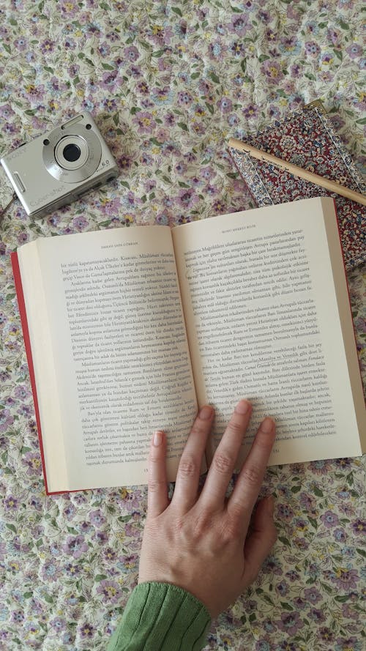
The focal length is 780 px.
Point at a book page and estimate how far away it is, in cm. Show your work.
Location: (110, 354)
Edges: (108, 231), (115, 485)
Span in the image = sqrt((115 - 108)^2 + (485 - 231)^2) = 254 px
Actual span: about 20.5 cm
Depth = focal length * actual span / span in the image = 780 * 20.5 / 254 = 63.0 cm
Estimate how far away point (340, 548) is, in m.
0.631
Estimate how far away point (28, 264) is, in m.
0.646
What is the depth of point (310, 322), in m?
0.625
